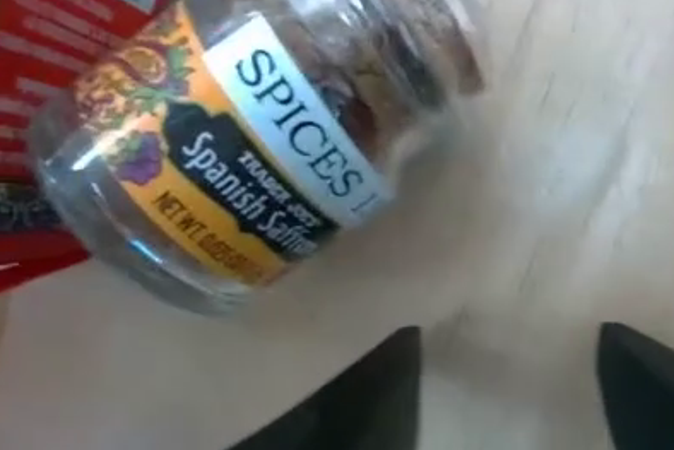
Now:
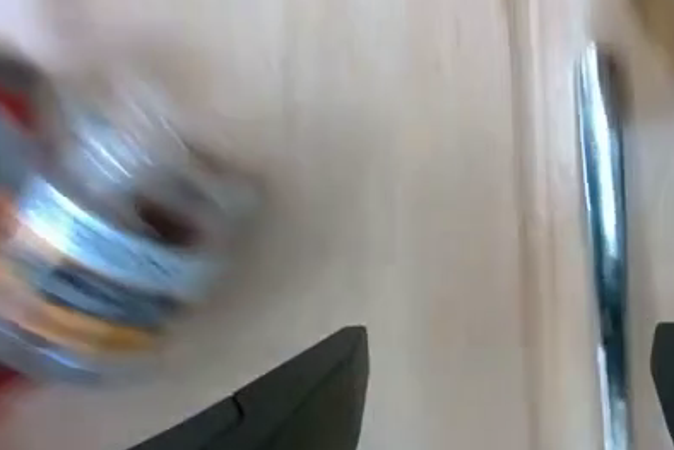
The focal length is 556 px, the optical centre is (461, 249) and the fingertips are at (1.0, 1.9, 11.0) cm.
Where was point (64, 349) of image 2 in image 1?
[158, 237]
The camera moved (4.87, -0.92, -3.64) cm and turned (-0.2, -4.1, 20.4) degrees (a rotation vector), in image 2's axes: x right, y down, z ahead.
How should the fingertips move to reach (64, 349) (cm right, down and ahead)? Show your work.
Same point in image 1: (158, 237)
Lens distortion: small
Corrected for the turn = (158, 237) rotated by (0.2, 4.1, -20.4) degrees = (221, 331)
Disparity in x = 221 − 64 = 157 px
Pixels from centre = 221 − 461 = -240 px
Depth = (focal length × move right − pixels from centre × move ahead) / disparity = (556 × 4.87 − (-240) × (-3.64)) / 157 = (2707.72 − 873.6) / 157 = 1834.12 / 157 = 11.7 cm
Right of the camera = (x − centre x) × depth / focal length = (64 − 461) × 11.7 / 556 = -8.4 cm
Down from the camera = (y − centre y) × depth / focal length = (349 − 249) × 11.7 / 556 = 2.1 cm
From the fingertips = (right, down, depth) − fingertips = (-8.4, 2.1, 11.7) − (1.0, 1.9, 11.0) = (-9.4, 0.2, 0.7) cm
Between the fingers? no
